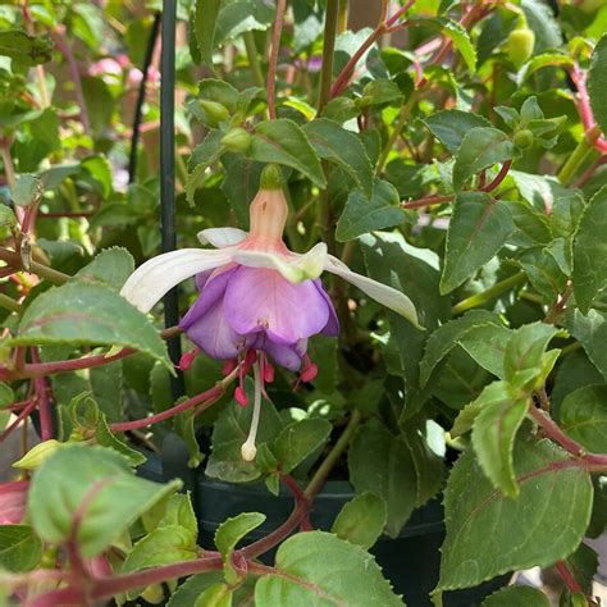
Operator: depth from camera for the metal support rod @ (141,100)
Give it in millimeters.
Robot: roughly 469mm
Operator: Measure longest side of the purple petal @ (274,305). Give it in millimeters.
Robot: roughly 26mm
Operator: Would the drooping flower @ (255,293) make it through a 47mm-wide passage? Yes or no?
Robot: no
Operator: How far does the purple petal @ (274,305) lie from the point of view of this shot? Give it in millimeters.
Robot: roughly 291mm
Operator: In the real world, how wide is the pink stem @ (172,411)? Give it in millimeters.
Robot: roughly 2mm
